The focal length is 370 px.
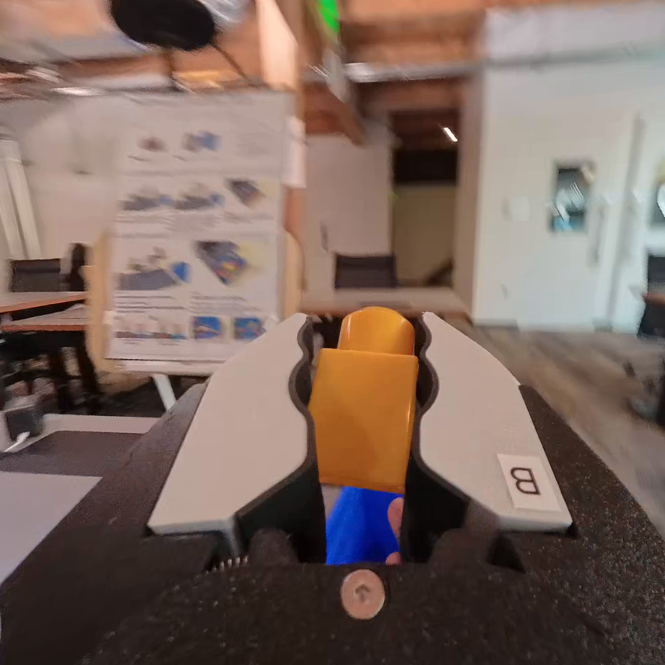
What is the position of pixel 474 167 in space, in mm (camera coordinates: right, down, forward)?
(1819, -2073, 4495)

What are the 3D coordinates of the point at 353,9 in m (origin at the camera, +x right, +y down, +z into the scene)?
(0.231, -3.043, 3.536)

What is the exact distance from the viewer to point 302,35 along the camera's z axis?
289.5cm

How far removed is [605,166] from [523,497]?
5281mm

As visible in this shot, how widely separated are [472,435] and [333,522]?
0.284 m

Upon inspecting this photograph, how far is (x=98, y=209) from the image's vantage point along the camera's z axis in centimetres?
522.3

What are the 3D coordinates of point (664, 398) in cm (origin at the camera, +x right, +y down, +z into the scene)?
(188.0, 37.4, 186.3)

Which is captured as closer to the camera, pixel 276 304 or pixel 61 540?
pixel 61 540

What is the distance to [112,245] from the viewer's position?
2.056 ft

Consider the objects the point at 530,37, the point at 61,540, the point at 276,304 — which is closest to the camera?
the point at 61,540

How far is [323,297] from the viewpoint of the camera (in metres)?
2.204

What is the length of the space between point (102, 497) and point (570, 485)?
0.282ft

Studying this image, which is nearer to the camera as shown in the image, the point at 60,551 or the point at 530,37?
the point at 60,551

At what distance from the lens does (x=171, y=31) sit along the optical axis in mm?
1550

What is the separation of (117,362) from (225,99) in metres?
0.454

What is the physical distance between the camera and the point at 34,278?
10.118 feet

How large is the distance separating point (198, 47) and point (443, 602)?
6.860 ft

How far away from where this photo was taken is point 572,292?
13.940 feet

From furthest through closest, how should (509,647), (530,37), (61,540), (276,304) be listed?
(530,37), (276,304), (61,540), (509,647)

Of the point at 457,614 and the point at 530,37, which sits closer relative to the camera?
the point at 457,614

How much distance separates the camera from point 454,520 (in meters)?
0.066

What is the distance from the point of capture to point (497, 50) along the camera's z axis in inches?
152.40

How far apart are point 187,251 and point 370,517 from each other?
0.467 m
